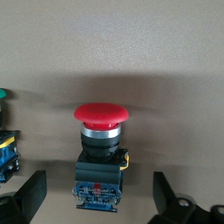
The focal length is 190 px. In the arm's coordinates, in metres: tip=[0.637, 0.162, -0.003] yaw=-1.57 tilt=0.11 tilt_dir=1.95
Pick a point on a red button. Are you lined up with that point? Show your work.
Red button: pixel (100, 151)
Spot straight below the gripper: (101, 176)
Gap right in the picture ≈ 0.005 m
Gap up in the picture ≈ 0.034 m
Picture right, in the arm's axes = (cos(yaw), sin(yaw)) = (cos(-1.57), sin(-1.57)) = (0.001, -1.000)
Picture up, in the arm's axes = (-sin(yaw), cos(yaw)) = (1.000, 0.001)
Move = gap right · picture right + gap up · picture up = 0.005 · (0.001, -1.000) + 0.034 · (1.000, 0.001) = (0.034, -0.005) m
Goal = tip + move = (0.637, 0.162) + (0.034, -0.005) = (0.671, 0.157) m
Distance to move = √(0.034² + (-0.005)²) = 0.034 m
Lined up (within 0.02 m)? 0.034 ≥ 0.02, so no
